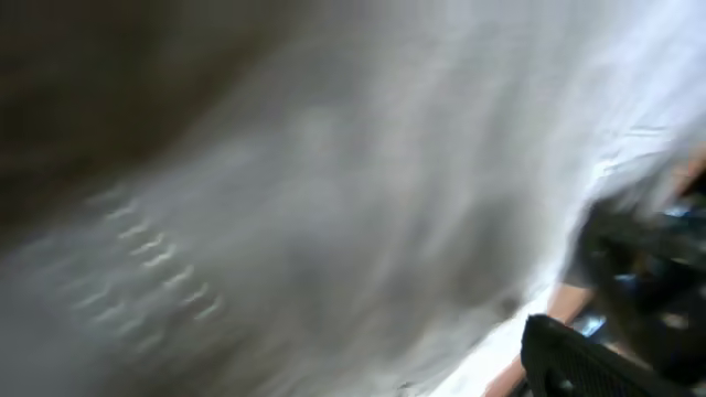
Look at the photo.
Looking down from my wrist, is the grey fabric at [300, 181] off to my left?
yes
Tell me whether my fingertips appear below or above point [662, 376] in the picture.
above
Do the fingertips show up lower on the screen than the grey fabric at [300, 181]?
yes
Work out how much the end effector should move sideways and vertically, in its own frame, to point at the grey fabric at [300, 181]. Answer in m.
0.012 to the left, 0.038 up
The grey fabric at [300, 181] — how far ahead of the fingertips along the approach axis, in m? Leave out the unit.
0.009
